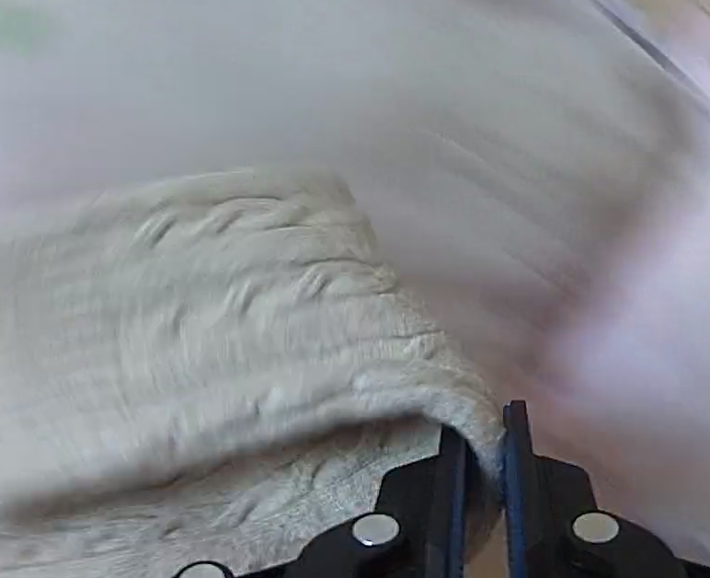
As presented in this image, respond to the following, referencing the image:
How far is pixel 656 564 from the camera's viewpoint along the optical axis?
0.06m

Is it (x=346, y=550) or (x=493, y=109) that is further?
(x=493, y=109)

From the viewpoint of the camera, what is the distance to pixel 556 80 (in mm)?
264

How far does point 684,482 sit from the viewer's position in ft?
1.41

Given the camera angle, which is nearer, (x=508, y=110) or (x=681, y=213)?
(x=508, y=110)

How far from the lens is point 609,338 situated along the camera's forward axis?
0.38m

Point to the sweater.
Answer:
(166, 343)

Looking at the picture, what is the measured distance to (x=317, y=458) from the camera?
139 mm

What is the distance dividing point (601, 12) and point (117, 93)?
0.24m

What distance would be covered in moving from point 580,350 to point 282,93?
0.950 feet

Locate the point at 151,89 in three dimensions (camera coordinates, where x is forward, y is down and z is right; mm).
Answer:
(207, -77, -85)

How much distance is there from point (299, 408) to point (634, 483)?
405 millimetres

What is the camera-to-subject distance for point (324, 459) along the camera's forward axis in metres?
0.14

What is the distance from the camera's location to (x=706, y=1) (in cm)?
34.4

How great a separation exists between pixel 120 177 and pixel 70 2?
0.08 metres

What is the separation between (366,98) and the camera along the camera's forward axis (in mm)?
236

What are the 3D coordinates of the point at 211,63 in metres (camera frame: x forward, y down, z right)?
(0.210, -0.088, -0.061)
